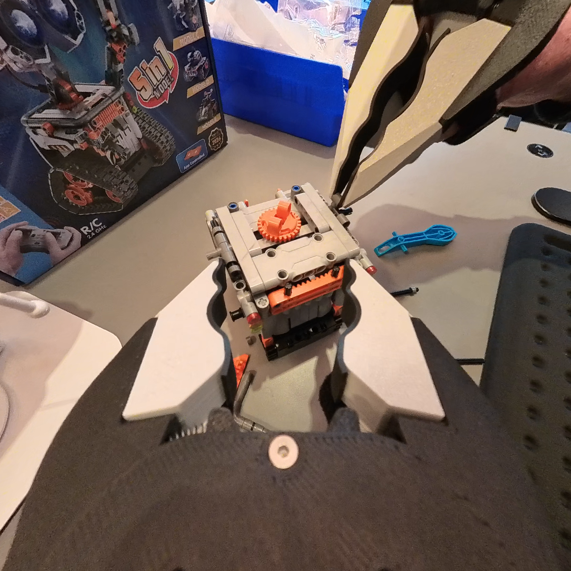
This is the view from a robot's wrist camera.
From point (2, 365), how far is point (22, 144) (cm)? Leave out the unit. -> 18.9
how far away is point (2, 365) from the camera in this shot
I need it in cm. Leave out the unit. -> 21.2
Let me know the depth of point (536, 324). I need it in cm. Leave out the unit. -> 21.1
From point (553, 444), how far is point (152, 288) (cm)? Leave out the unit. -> 35.7
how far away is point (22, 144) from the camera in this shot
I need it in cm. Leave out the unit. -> 19.6
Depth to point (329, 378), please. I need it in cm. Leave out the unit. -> 20.9
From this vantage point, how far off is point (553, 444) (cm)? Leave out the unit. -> 16.8
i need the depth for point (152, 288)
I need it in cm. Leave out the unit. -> 25.4
